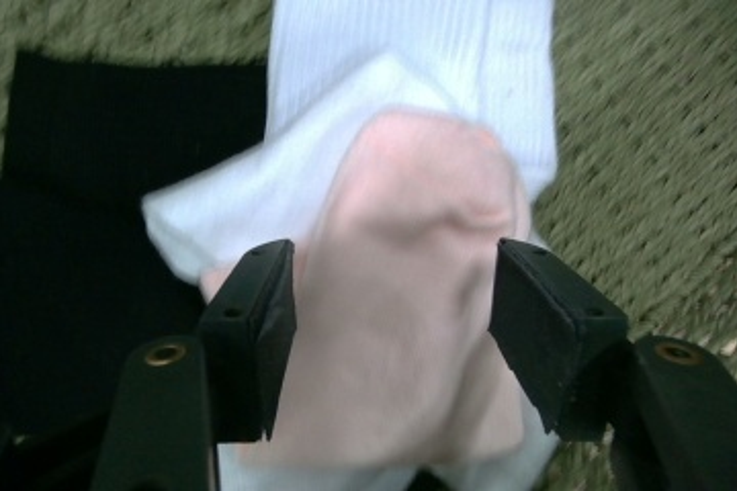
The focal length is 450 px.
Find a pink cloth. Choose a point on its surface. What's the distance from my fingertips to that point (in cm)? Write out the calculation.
Where the fingertips would meet: at (390, 275), depth ≈ 11.4 cm
Pink cloth: at (402, 395), depth ≈ 11.5 cm
Ahead = object depth - fingertip depth = 11.5 - 11.4 = 0.1 cm
Right of the fingertips ≈ 0.3 cm
Down from the fingertips ≈ 3.2 cm
Total distance = sqrt(ahead^2 + right^2 + down^2) = sqrt(0.1^2 + 0.3^2 + 3.2^2) = 3.2 cm
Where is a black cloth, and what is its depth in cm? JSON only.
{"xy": [50, 287], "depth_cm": 12.4}
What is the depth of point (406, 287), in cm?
11.4
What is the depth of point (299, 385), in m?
0.115
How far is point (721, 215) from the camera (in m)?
0.180
